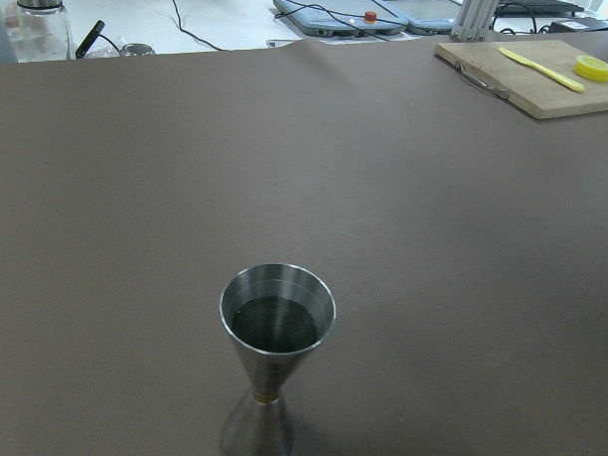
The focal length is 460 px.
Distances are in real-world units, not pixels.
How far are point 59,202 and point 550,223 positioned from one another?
461 millimetres

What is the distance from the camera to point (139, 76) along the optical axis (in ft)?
1.886

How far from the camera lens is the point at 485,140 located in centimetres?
58.2

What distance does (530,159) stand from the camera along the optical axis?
22.06 inches

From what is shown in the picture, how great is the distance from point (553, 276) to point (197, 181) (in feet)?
1.090

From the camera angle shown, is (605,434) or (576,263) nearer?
(605,434)

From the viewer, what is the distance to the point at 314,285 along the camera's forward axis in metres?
0.205

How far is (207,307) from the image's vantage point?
327mm

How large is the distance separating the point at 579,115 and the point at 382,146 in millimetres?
363

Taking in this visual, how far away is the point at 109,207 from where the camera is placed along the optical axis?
39.0 cm

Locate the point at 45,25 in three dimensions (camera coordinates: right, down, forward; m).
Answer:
(-0.335, -0.263, 0.594)

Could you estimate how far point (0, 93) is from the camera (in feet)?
1.638

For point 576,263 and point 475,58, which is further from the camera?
point 475,58

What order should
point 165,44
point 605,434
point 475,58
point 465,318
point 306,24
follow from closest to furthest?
point 605,434 < point 465,318 < point 475,58 < point 165,44 < point 306,24

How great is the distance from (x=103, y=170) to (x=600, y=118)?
69.0cm

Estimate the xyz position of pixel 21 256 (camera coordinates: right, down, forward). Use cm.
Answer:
(-20.6, 2.1, 33.6)

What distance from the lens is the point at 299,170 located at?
1.547 ft

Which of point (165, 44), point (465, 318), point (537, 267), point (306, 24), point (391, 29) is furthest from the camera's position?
point (391, 29)

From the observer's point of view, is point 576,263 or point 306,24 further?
point 306,24

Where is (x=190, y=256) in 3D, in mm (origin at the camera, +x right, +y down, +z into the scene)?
(-89, 22, 360)

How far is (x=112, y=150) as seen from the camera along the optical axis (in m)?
0.452

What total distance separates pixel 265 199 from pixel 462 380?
225mm

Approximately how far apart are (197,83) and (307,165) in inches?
8.18
